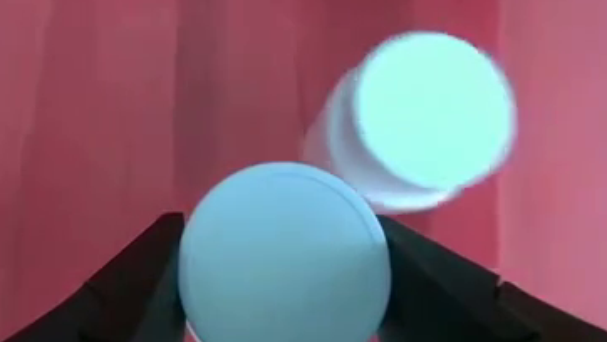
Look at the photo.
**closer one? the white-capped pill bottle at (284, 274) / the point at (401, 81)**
white-capped pill bottle at (284, 274)

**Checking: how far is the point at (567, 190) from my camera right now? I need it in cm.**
20.7

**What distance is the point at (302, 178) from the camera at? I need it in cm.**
9.2

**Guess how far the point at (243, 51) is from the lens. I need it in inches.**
7.7

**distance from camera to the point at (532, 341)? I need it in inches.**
2.5

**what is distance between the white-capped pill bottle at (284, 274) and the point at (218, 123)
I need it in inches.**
4.3

